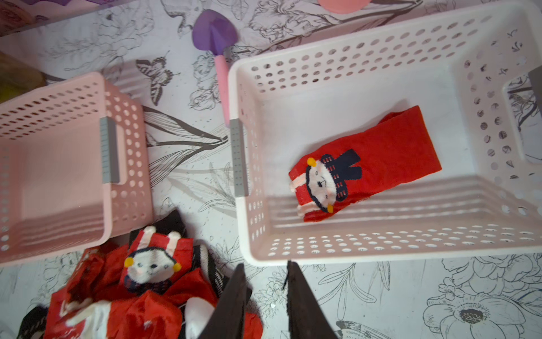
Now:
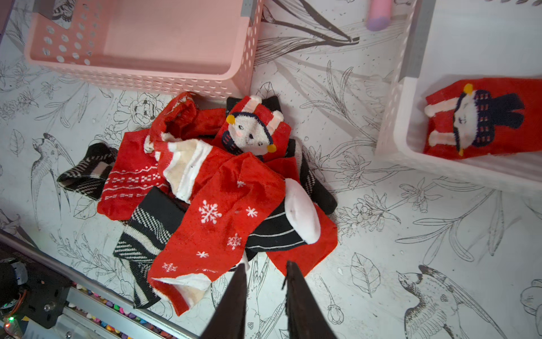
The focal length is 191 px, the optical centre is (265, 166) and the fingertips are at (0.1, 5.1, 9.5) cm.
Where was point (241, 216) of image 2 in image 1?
out of view
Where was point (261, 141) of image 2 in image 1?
[166, 263]
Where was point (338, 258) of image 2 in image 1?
out of view
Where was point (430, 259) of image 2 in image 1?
[343, 312]
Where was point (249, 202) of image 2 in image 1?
out of view
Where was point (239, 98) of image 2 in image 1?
[140, 229]
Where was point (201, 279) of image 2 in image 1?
out of view
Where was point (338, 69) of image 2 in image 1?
[219, 167]
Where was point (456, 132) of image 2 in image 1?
[315, 199]
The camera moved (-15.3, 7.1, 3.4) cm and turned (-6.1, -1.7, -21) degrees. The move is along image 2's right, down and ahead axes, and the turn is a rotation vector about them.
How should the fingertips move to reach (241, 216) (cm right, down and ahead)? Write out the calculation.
In image 1: out of view, so can't triangulate
Depth ~ 19.1 cm
Right of the camera ~ -2.5 cm
Down from the camera ~ 4.7 cm
From the fingertips = (right, down, depth) - fingertips = (-2.5, 4.7, 19.1) - (0.1, 5.1, 9.5) = (-2.6, -0.4, 9.6) cm
Would the fingertips close on that exact spot? no
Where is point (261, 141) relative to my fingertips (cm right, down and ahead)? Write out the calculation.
In image 1: (166, 263)
Lens distortion: small
Without the rotation = (166, 263) rotated by (6.1, 1.7, 21) degrees = (153, 200)
Parallax in x = 153 - 261 = -108 px
Pixels from centre = 153 - 265 = -112 px
Depth = (focal length * move right - pixels from centre * move ahead) / parallax = (191 * (-15.3) - (-112) * 3.4) / (-108) = (-2922.3 - (-380.8)) / (-108) = -2541.5 / (-108) = 23.5 cm
Right of the camera ~ -0.6 cm
Down from the camera ~ -2.9 cm
From the fingertips = (right, down, depth) - fingertips = (-0.6, -2.9, 23.5) - (0.1, 5.1, 9.5) = (-0.7, -8.0, 14.0) cm
Would the fingertips close on that exact spot? no
